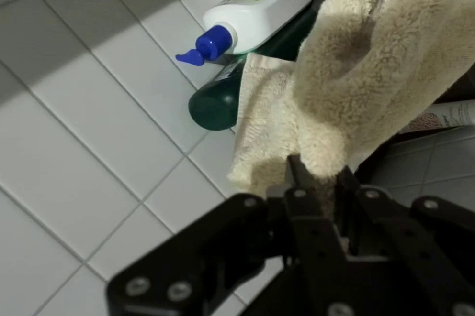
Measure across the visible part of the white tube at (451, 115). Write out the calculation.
Actual span ≈ 3.3 cm
Opposite edges: (450, 102), (453, 127)
Apparent span = √((453 - 450)² + (127 - 102)²) = 25 px
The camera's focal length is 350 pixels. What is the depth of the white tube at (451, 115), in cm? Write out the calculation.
Depth = focal length · actual span / apparent span = 350 · 3.3 / 25 = 46.2 cm
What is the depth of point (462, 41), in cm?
13.8
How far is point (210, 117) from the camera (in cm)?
37.5
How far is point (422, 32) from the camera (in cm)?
13.1
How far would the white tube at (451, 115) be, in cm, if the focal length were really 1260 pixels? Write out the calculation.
Depth = focal length · actual span / apparent span = 1260 · 3.3 / 25 = 166.3 cm
